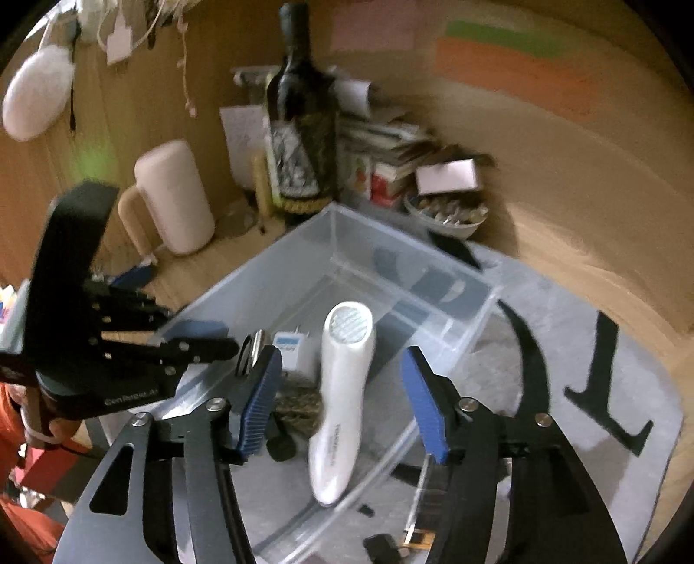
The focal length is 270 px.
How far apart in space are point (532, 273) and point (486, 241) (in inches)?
3.90

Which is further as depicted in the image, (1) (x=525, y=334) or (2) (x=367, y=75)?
(2) (x=367, y=75)

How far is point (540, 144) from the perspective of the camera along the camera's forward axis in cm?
22.3

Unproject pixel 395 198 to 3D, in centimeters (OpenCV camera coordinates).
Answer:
(6.9, -11.2, 31.9)

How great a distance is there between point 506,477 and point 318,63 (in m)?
0.60

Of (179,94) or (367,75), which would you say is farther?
(367,75)

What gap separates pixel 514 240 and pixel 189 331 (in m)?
0.40

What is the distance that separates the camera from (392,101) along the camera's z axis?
322 millimetres

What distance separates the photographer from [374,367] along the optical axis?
0.21 metres

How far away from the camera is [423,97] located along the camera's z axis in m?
0.29

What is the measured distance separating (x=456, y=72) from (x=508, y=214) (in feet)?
0.69

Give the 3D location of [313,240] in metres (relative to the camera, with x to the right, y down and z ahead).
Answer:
(-0.024, -0.043, 0.239)

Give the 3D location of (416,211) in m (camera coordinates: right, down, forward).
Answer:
(0.092, -0.092, 0.305)

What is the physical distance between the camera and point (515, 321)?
0.23 meters

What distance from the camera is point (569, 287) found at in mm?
287

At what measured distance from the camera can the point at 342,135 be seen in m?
0.28

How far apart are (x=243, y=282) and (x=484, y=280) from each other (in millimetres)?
178

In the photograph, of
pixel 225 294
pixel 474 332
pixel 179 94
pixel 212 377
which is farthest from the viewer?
pixel 179 94

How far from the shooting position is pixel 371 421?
0.18m

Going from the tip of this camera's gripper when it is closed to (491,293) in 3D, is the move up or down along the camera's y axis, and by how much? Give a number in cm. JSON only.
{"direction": "up", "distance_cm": 3.2}

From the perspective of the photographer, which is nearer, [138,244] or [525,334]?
[525,334]

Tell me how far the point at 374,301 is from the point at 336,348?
0.283 ft

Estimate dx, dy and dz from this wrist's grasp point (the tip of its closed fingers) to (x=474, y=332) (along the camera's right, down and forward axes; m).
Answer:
(0.082, -0.009, 0.021)

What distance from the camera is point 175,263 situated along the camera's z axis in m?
0.33

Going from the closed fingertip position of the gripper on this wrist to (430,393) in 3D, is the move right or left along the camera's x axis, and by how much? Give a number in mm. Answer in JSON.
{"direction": "right", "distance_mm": 30}

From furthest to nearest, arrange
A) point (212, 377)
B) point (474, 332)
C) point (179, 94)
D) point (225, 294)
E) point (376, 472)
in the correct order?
point (179, 94) > point (212, 377) > point (225, 294) > point (474, 332) > point (376, 472)

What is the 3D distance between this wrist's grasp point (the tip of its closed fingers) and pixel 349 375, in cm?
5.2
